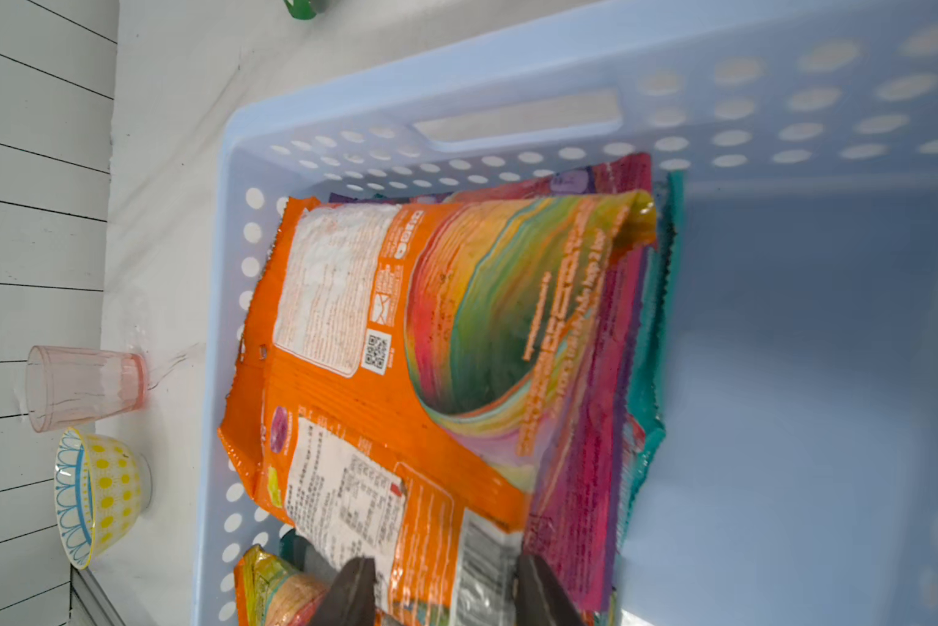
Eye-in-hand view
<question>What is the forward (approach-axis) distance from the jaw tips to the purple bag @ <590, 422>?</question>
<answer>2.9 cm</answer>
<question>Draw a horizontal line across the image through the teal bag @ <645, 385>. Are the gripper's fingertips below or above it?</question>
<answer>below</answer>
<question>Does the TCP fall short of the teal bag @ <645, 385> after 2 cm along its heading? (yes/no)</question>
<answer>yes</answer>
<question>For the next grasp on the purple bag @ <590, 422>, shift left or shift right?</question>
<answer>right</answer>
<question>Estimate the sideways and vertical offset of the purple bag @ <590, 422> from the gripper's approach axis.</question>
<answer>3.9 cm right, 2.0 cm up</answer>
